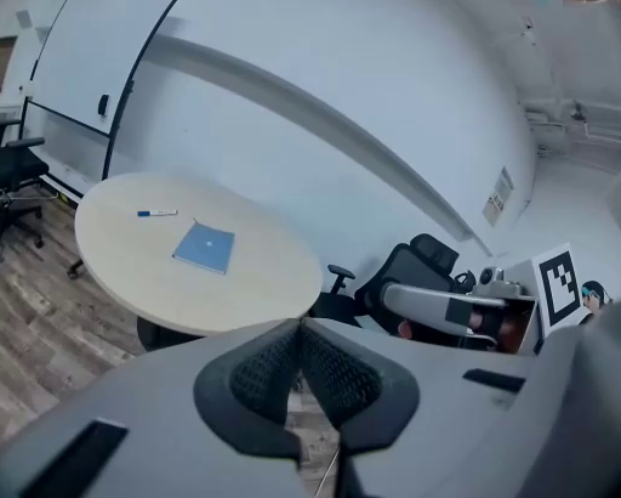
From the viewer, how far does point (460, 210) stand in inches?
60.72

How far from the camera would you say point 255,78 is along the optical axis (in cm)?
87.2

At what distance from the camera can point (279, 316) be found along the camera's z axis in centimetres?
48.1

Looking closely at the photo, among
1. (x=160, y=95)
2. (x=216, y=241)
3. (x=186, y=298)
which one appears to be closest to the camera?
(x=186, y=298)

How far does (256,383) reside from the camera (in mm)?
78

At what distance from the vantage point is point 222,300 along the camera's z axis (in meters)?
0.421

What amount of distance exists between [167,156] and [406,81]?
1.828 m

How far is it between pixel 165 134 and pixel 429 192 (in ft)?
7.300

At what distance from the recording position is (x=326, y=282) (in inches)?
66.07

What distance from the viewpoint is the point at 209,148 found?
1.028 meters

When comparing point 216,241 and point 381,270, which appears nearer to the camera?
point 216,241

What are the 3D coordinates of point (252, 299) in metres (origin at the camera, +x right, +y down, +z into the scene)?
(-0.155, 0.140, 0.481)

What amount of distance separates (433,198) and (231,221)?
68.79 inches

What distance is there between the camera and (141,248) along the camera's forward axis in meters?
0.388

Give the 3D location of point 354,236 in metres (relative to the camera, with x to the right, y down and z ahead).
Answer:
(0.378, -0.106, 1.541)

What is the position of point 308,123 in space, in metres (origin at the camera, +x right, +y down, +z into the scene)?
(-0.004, -0.851, 1.075)

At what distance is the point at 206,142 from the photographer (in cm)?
100.5

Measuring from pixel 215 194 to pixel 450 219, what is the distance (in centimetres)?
218.5

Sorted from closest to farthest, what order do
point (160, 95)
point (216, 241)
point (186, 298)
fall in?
point (186, 298) → point (216, 241) → point (160, 95)

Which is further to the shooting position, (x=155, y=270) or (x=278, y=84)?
(x=278, y=84)

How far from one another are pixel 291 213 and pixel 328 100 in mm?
817

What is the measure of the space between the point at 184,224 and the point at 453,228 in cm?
235.4

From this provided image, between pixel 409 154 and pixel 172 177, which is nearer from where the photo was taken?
pixel 172 177
